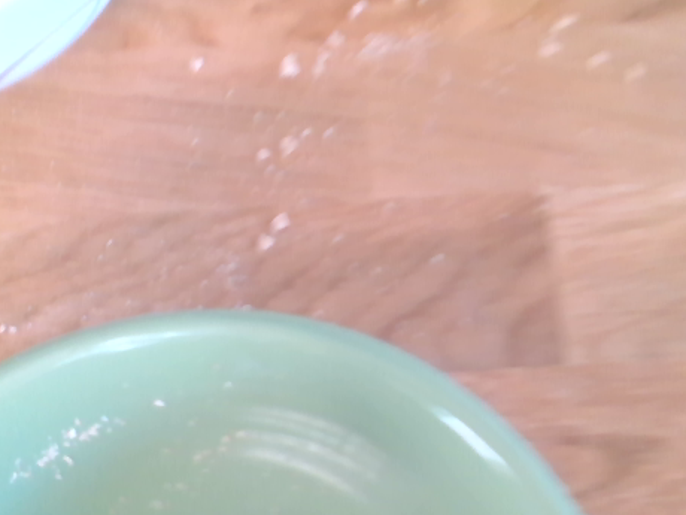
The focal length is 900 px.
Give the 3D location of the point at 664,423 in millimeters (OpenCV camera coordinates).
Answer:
(87, 45, 249)

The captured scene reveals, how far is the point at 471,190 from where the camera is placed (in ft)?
0.863

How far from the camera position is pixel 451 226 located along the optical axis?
0.853 feet

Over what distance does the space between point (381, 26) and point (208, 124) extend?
2.39 inches

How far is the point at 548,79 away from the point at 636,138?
3.1 centimetres

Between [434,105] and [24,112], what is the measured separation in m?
0.120

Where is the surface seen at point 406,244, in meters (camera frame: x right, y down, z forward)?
(0.018, -0.004, 0.258)

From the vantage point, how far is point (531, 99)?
0.891 ft

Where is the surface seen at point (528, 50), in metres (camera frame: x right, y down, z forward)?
(0.056, -0.062, 0.276)

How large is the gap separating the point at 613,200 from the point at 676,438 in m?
0.068

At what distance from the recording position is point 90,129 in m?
0.262

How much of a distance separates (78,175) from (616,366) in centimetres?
16.0

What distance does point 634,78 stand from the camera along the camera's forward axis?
0.276 metres

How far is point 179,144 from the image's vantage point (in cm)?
26.2

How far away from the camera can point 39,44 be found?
21.9cm

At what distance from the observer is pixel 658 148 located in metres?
0.270

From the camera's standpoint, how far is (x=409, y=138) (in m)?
0.266
